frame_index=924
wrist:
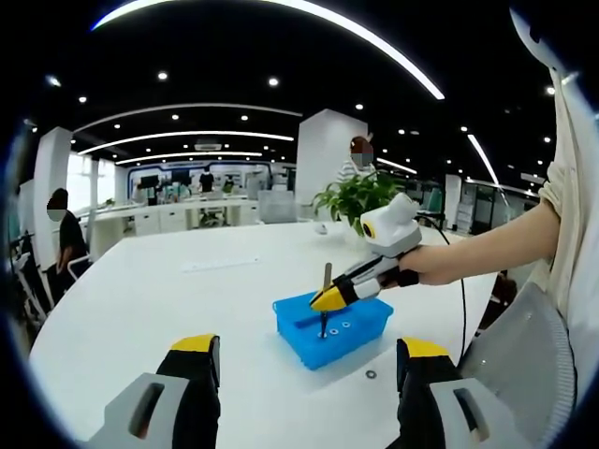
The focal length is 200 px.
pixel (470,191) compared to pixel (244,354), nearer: pixel (244,354)
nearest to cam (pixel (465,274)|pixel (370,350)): pixel (465,274)
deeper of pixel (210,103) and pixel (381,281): pixel (210,103)
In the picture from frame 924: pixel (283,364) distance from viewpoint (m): 0.239
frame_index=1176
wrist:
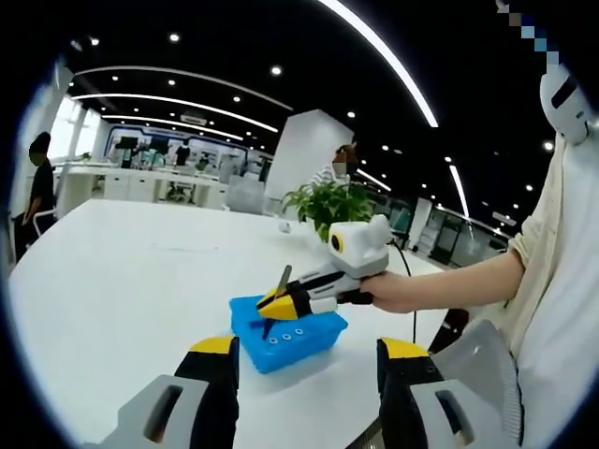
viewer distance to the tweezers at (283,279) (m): 0.246
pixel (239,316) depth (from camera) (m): 0.252
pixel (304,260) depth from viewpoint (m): 0.710
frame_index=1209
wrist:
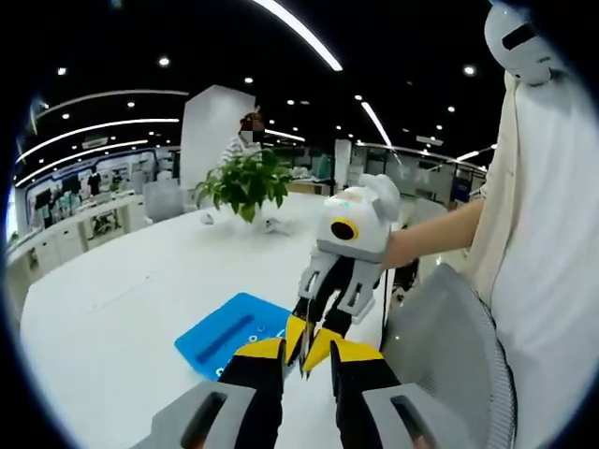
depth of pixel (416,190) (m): 4.720
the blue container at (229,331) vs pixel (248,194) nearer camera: blue container at (229,331)
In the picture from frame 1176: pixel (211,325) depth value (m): 0.273
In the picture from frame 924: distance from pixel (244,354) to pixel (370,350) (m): 0.192
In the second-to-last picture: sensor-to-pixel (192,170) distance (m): 3.588
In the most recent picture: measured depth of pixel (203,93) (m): 2.198
